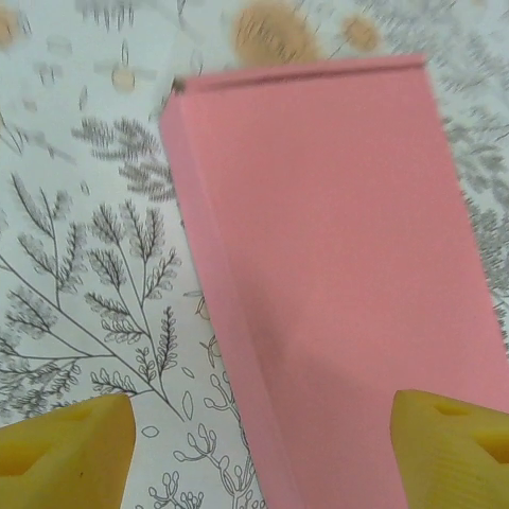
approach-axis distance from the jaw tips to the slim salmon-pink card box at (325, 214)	0.090 m
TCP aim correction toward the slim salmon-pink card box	Right 0.026 m, then up 0.015 m
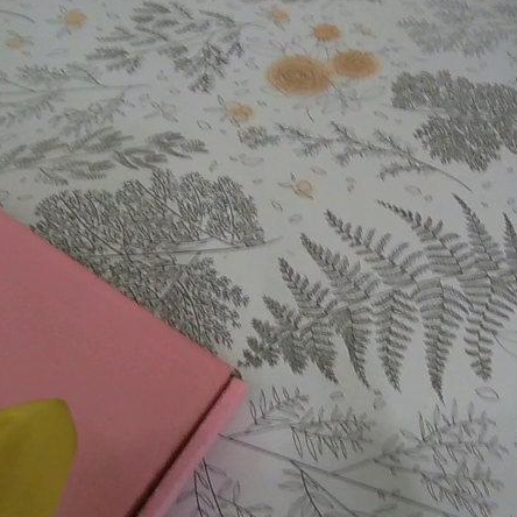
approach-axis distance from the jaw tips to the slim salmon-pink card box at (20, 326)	0.061 m
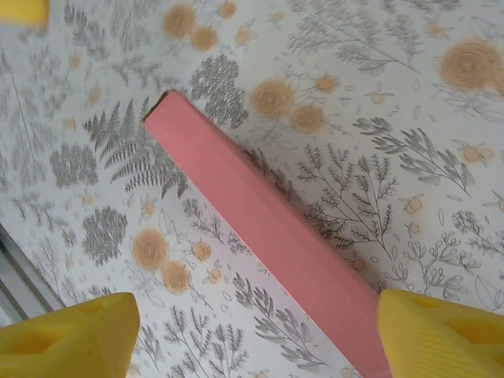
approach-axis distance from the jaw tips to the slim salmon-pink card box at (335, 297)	0.039 m
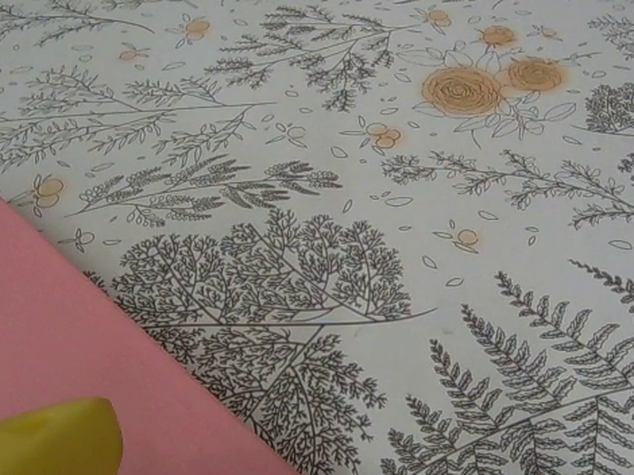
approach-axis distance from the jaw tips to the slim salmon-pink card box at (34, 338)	0.050 m
